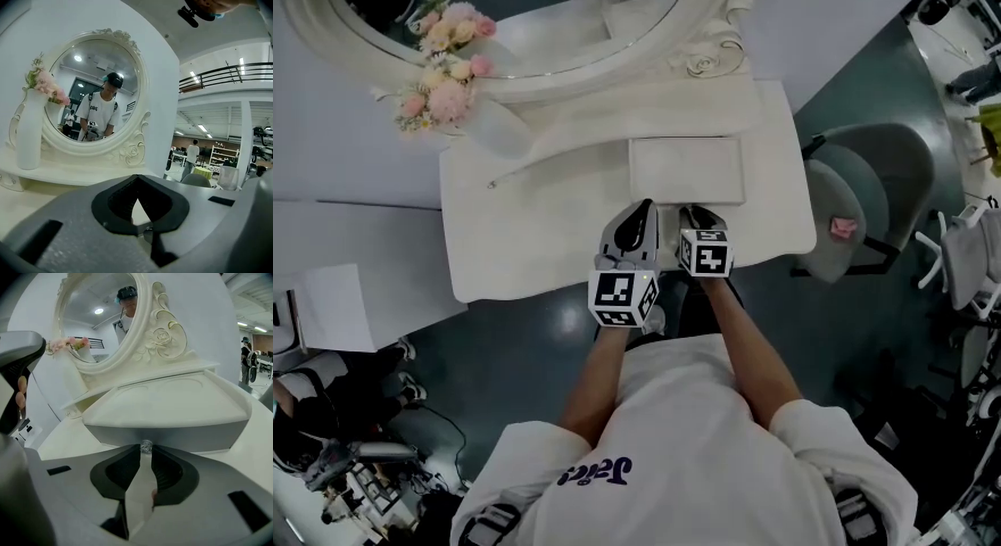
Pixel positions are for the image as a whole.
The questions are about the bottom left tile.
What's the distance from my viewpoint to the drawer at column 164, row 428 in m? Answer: Roughly 0.078 metres
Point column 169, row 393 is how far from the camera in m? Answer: Roughly 0.115 metres
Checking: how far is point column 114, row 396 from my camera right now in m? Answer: Roughly 0.196 metres
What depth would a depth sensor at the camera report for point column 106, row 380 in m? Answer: Roughly 0.362 metres
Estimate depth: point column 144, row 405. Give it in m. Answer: Roughly 0.113 metres
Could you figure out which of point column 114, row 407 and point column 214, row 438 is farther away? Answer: Point column 114, row 407
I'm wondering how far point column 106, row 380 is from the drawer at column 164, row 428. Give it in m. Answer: Roughly 0.365 metres
